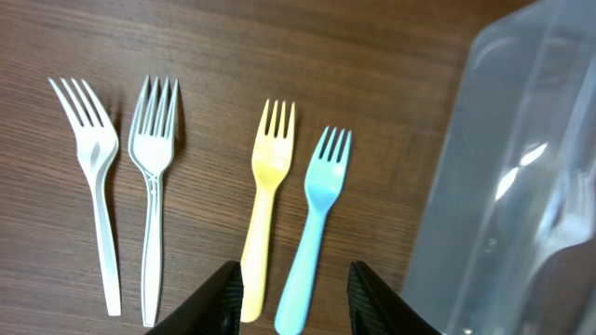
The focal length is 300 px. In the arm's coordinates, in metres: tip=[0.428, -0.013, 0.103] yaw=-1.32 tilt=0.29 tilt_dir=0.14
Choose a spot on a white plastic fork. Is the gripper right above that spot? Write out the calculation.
White plastic fork: pixel (154, 125)
Spot straight below the gripper: (292, 189)
Error right in the picture ≈ -0.089 m
Error up in the picture ≈ 0.043 m
Picture right, in the arm's axes = (cos(yaw), sin(yaw)) = (cos(-1.32), sin(-1.32)) = (0.248, -0.969)
Picture up, in the arm's axes = (-sin(yaw), cos(yaw)) = (0.969, 0.248)
Move = error right * picture right + error up * picture up = -0.089 * (0.248, -0.969) + 0.043 * (0.969, 0.248) = (0.020, 0.097) m
Target = tip + move = (0.428, -0.013) + (0.020, 0.097) = (0.448, 0.084) m
Length of the move = sqrt(0.020^2 + 0.097^2) = 0.099 m
Lined up (within 0.02 m)? 0.099 >= 0.02, so no
